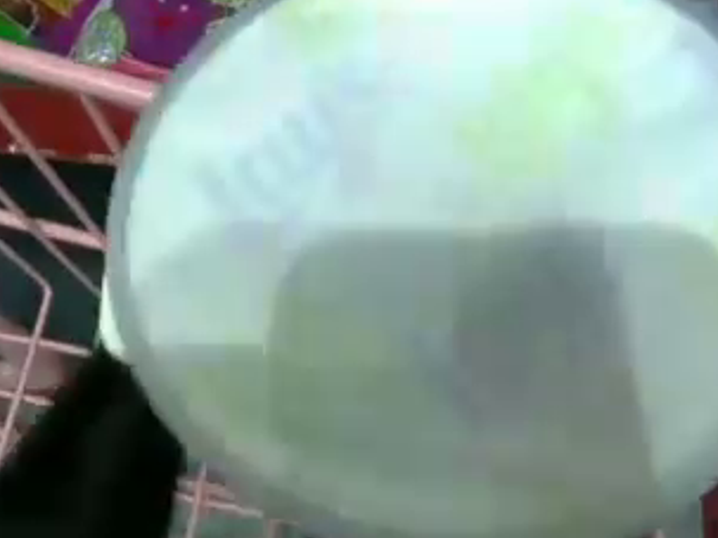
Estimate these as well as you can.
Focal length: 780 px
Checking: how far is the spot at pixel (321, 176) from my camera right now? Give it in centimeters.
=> It's 8.4 cm away.
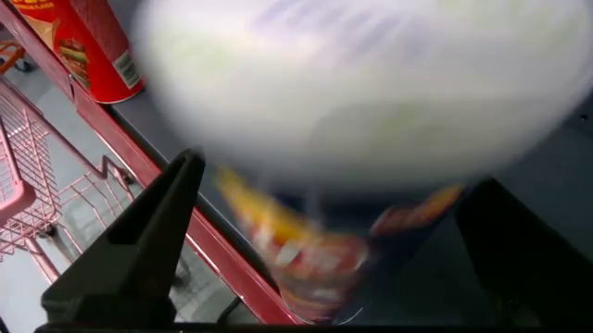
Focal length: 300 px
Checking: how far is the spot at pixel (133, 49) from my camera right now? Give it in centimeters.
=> It's 31.3 cm away.
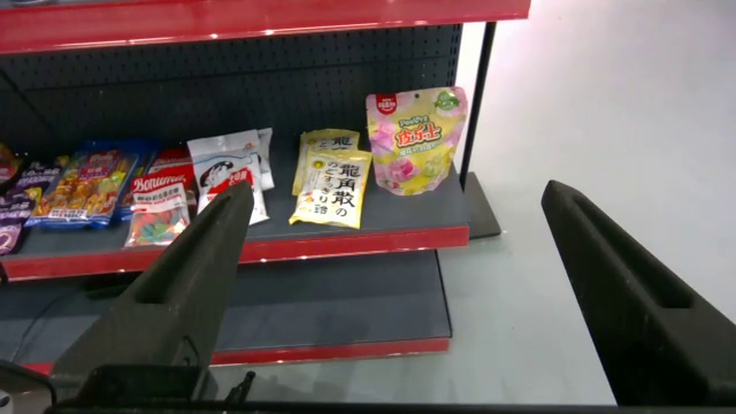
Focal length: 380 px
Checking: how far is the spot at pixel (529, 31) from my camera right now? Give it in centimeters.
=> It's 200.3 cm away.
